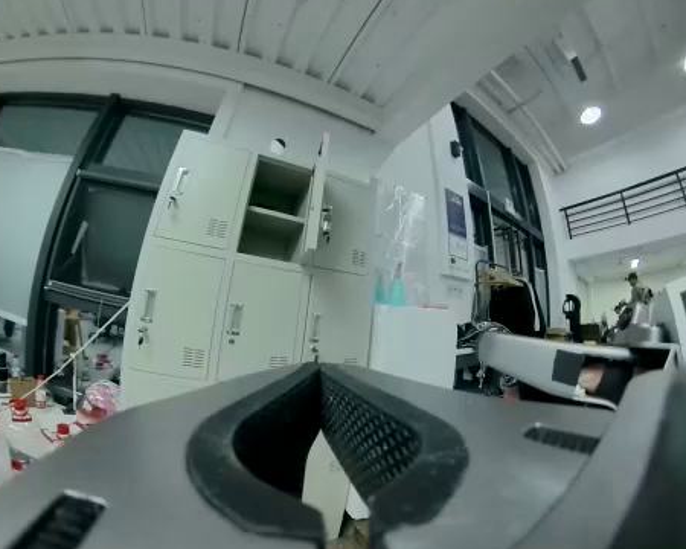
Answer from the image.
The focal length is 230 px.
[request] How far into the scene is the open box at (279, 205), counting from the camera (m)?
[reply] 1.15 metres
[request] how far behind point (355, 426), depth-wise, is point (278, 275) (m)?
[reply] 0.73 metres
[request] How far away from the viewer does point (465, 273) sit (m)?
[reply] 2.05 metres
